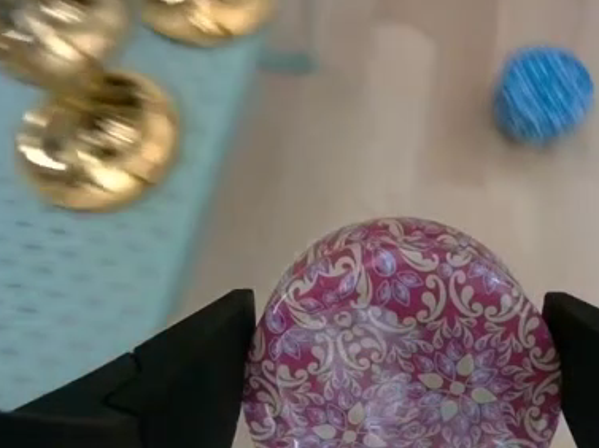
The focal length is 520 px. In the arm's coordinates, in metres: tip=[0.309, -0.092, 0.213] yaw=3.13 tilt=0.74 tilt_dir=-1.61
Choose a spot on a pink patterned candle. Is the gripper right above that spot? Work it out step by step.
Pink patterned candle: at (396, 361)
Where the gripper would land: (397, 314)
Error right in the image ≈ -0.001 m
Error up in the image ≈ -0.011 m
Image right, in the arm's axes = (cos(yaw), sin(yaw)) = (cos(3.13), sin(3.13)) = (-1.000, 0.012)
Image up, in the arm's axes = (-sin(yaw), cos(yaw)) = (-0.012, -1.000)
Move = error right × image right + error up × image up = -0.001 × (-1.000, 0.012) + (-0.011) × (-0.012, -1.000) = (0.001, 0.011) m
Goal = tip + move = (0.309, -0.092) + (0.001, 0.011) = (0.310, -0.081) m
Length of the move = √(0.001² + 0.011²) = 0.011 m
Lined up (within 0.02 m)? 0.011 < 0.02, so yes
